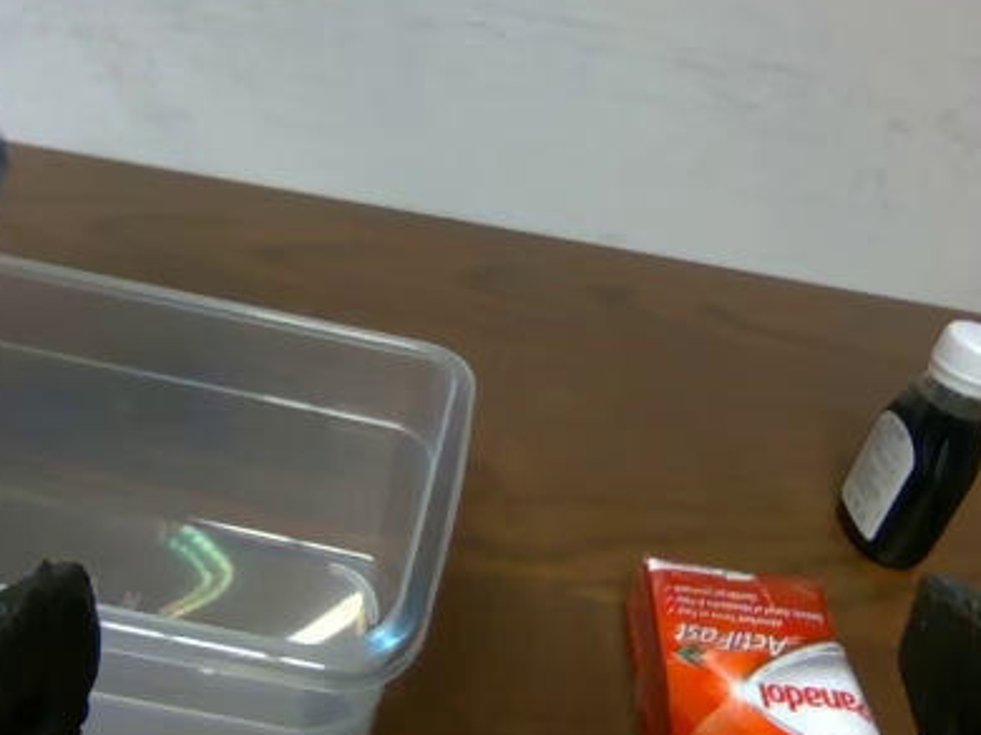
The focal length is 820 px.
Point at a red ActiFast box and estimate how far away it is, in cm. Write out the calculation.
Pixel: (753, 708)
Edge pixels: (637, 675), (853, 675)
Apparent span = 853 − 637 = 216 px
Actual span ≈ 6.9 cm
Distance = focal length × actual span / apparent span = 820 × 6.9 / 216 = 26.2 cm
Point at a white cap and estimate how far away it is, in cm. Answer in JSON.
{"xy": [977, 353], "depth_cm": 32.7}
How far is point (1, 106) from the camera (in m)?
0.577
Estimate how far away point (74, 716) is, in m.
0.092
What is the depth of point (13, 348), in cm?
28.6
